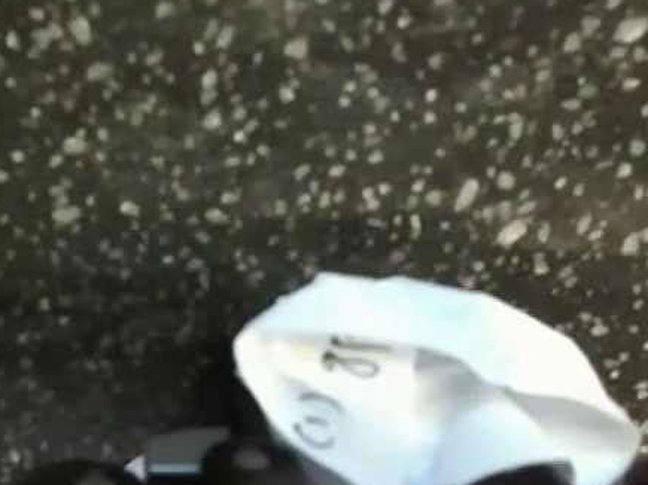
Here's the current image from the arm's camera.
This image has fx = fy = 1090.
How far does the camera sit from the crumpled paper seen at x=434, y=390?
around 0.145 meters
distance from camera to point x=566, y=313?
around 0.176 meters
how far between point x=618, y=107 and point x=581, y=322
around 0.037 meters
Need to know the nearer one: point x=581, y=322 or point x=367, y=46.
point x=367, y=46
